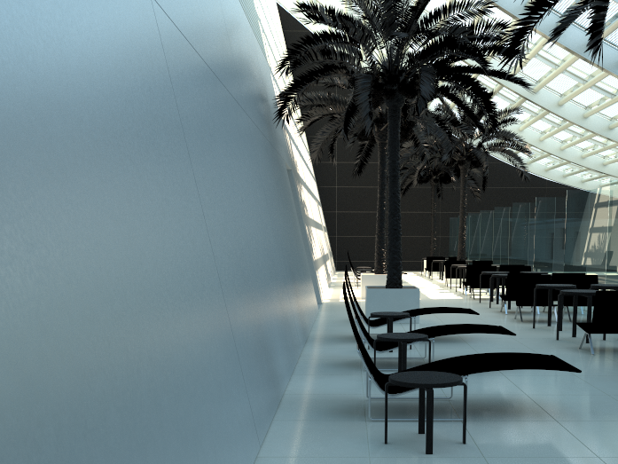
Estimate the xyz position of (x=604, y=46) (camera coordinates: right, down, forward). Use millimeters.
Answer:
(7666, -4766, 20559)

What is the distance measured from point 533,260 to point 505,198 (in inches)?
700

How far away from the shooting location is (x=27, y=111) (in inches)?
109

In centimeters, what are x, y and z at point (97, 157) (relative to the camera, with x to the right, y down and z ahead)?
(-90, -31, 343)

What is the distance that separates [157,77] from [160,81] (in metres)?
0.06

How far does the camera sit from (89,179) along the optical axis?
3241mm

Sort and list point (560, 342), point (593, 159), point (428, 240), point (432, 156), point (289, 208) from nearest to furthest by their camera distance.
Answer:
point (560, 342) → point (289, 208) → point (432, 156) → point (593, 159) → point (428, 240)

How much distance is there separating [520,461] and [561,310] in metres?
8.36

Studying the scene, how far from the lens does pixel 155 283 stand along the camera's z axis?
151 inches

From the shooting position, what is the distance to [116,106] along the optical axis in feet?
13.1

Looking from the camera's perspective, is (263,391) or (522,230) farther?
(522,230)

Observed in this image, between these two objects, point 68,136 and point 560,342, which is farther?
point 560,342

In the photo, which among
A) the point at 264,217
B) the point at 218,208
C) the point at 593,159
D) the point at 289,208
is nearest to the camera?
the point at 218,208

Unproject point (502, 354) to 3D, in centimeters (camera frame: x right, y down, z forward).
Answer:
(183, 115, 718)

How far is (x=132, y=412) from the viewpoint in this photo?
3.00 m

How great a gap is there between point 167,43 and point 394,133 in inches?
372

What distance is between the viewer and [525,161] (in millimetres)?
38641

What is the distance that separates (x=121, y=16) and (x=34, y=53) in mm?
1712

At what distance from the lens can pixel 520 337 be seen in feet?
39.8

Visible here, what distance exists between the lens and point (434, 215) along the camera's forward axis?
36245 millimetres

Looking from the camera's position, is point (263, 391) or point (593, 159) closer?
point (263, 391)

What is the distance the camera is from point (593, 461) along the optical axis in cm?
514

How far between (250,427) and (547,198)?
52.4 ft
